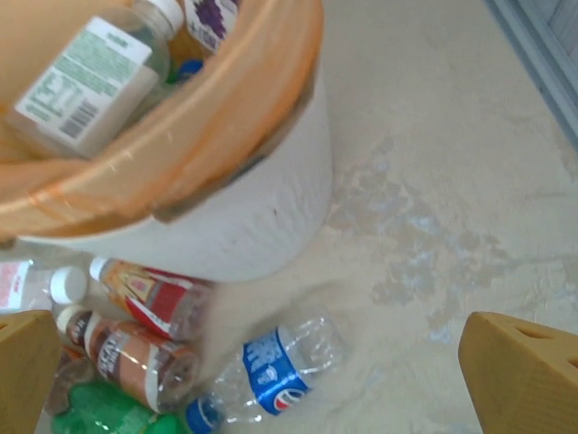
If each half of the frame held a separate inventory, which half's inventory, left or right, would be missing the bin at x=6, y=18? -> Right
Dragging the bin at x=6, y=18 to the right in the image: toward the centre or away from the centre? -> Toward the centre
